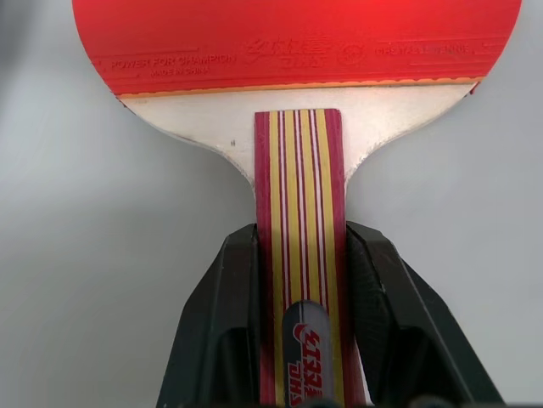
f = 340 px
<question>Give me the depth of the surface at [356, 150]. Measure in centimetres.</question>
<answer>9.6 centimetres</answer>
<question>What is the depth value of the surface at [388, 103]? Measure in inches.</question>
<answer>4.0 inches</answer>
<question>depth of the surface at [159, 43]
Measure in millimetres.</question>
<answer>103 millimetres</answer>
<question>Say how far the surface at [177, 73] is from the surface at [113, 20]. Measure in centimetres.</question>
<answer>2.6 centimetres</answer>
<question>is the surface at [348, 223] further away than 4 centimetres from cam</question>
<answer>yep</answer>
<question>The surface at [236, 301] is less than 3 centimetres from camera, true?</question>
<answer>nope</answer>
